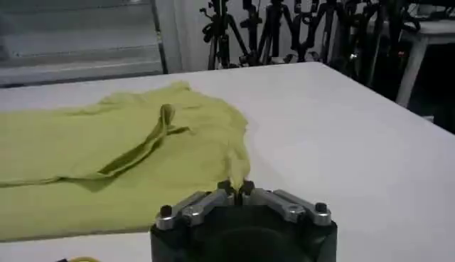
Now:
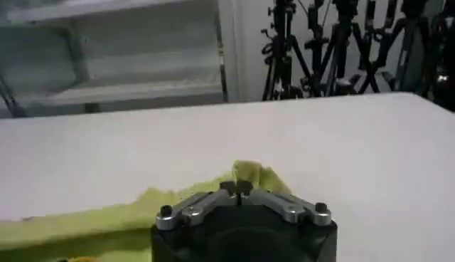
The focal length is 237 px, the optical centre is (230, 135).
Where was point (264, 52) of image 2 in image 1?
[204, 31]
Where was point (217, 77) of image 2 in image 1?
[156, 55]
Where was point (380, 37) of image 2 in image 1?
[308, 20]
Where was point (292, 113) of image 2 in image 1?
[221, 79]
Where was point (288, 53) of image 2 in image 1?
[226, 32]
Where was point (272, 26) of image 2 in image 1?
[211, 5]
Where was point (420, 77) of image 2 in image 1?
[338, 56]
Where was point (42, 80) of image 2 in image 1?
out of view
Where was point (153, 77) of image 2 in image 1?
[88, 56]
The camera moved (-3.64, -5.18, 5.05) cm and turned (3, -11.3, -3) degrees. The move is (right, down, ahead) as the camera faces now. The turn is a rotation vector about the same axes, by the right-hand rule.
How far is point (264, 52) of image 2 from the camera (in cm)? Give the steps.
Same point in image 1: (204, 31)
Lens distortion: small
Corrected for the turn = (204, 31) rotated by (-3, 11.3, 3) degrees = (256, 46)
Parallax in x = 256 - 264 = -8 px, too small to triangulate
Depth by eye ≈ 118.5 cm
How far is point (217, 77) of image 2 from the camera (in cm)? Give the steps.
Same point in image 1: (156, 55)
Lens distortion: small
Corrected for the turn = (156, 55) rotated by (-3, 11.3, 3) degrees = (209, 69)
Parallax in x = 209 - 217 = -8 px, too small to triangulate
Depth by eye ≈ 111.4 cm
